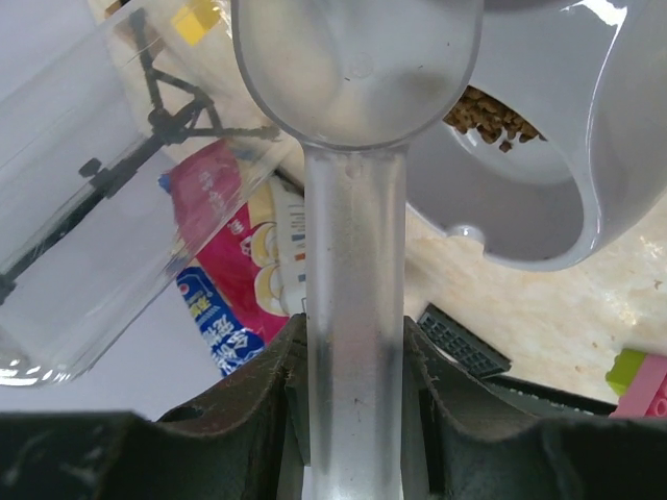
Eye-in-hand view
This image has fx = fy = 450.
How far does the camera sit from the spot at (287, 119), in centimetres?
Its depth is about 10.3 cm.
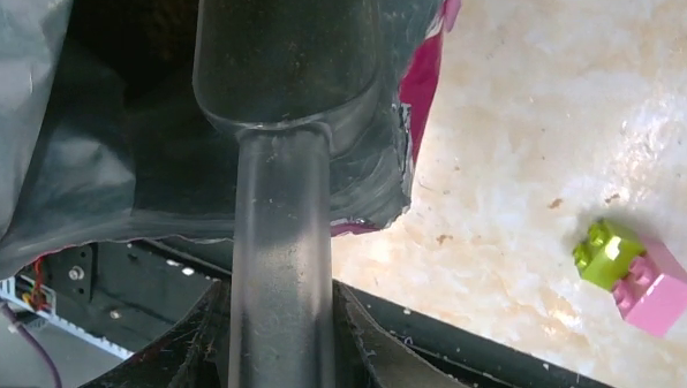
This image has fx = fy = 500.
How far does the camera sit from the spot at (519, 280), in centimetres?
Its depth is about 34.5 cm.
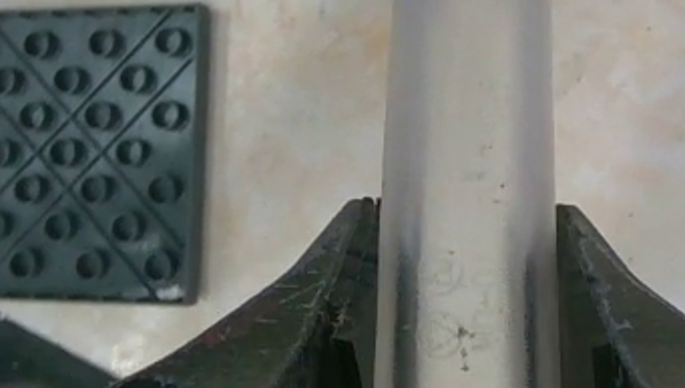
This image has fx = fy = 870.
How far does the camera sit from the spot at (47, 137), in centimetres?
Its depth is about 41.0 cm.
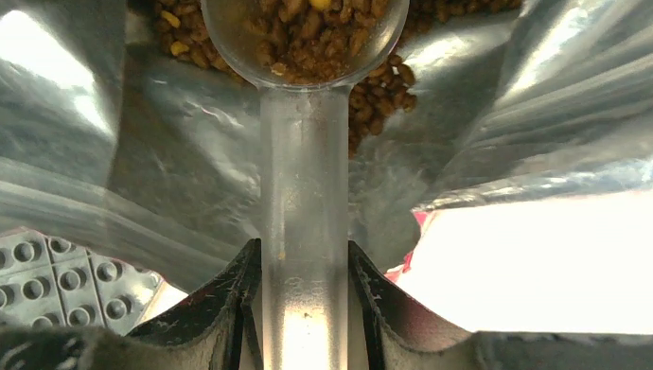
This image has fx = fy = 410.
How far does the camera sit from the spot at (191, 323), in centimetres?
Its depth is about 7.6 cm.
